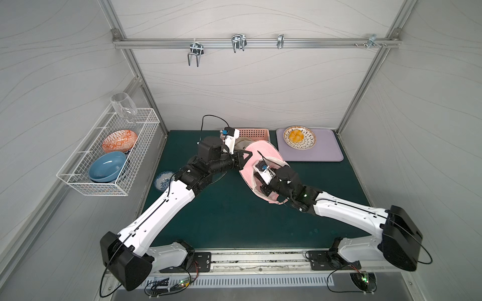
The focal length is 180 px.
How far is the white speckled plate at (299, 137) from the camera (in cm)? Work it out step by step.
Edge pixels: (283, 137), (315, 137)
Real size ≈ 20.1 cm
Size in pixels = 315 − 283 = 32 px
Distance from the camera = focal length × real size / size in pixels = 180 × 20.1 / 32 = 113.1 cm
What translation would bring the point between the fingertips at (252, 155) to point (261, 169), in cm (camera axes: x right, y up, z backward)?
3.1, -4.9, 4.1
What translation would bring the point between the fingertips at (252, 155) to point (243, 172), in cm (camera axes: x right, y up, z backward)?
-3.5, -6.2, 2.6
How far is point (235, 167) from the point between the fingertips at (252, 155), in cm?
10.1
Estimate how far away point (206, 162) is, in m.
0.53
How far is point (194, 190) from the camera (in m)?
0.49
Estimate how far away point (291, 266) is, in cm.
74.4
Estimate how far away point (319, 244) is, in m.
0.81
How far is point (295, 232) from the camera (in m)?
0.83
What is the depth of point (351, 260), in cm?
61.3
